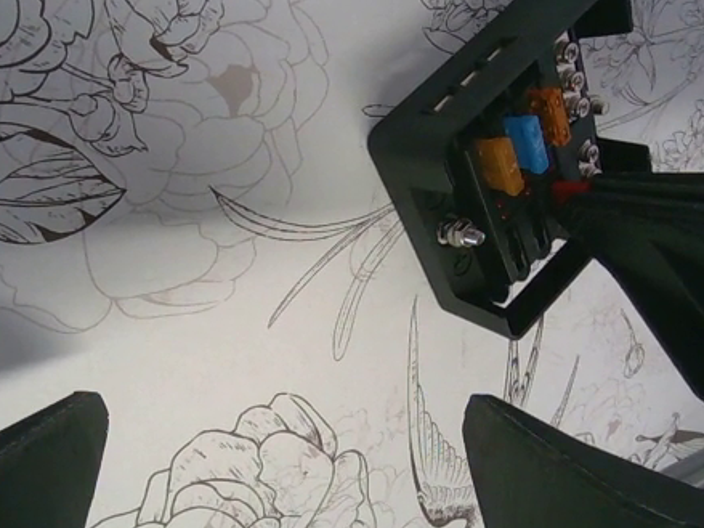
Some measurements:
is the yellow fuse @ <499, 162> more right than the gripper fingers
(yes/no)
yes
The orange fuse @ <546, 101>: left or right of the hand? Tell me briefly.
Right for the orange fuse @ <546, 101>.
From where this photo was taken, how far away is the yellow fuse @ <499, 162> (centimeters)? Tell me briefly.
It's roughly 18.9 cm from the lens.
State whether the blue fuse @ <523, 130> appears left or right of the gripper. Tell me briefly.
Hmm, right.
